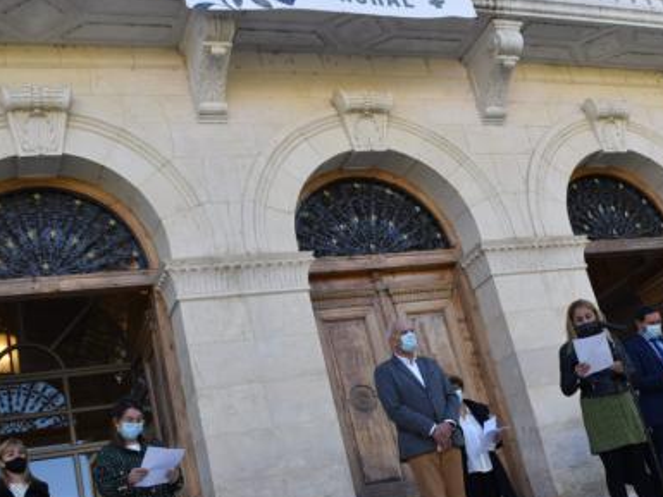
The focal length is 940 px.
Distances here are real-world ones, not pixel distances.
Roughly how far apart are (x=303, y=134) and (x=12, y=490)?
4148mm

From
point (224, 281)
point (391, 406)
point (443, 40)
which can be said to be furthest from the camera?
point (443, 40)

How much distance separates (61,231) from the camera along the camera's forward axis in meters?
8.08

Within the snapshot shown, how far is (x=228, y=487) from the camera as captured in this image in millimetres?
7143

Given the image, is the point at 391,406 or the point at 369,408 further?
the point at 369,408

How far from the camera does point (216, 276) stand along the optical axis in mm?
7816

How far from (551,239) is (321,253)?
2.27 metres

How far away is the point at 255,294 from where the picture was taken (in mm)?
7859

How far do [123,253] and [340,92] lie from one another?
8.36 feet

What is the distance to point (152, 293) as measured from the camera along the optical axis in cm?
812

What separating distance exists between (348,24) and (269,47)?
77 cm

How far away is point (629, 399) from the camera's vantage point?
266 inches

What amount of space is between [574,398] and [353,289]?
230 cm

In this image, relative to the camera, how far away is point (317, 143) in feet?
28.7

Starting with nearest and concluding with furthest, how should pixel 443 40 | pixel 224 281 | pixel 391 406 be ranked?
1. pixel 391 406
2. pixel 224 281
3. pixel 443 40

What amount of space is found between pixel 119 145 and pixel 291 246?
1.68 m

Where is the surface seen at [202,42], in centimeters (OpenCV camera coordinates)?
(-109, -176, 811)

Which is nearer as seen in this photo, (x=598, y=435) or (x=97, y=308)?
(x=598, y=435)

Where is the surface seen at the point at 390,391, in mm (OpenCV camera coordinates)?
(417, 1014, 6609)

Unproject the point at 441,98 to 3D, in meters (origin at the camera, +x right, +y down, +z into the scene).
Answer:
(1.11, -1.51, 9.40)

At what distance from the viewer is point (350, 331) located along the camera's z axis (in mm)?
8821

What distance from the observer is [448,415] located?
664cm
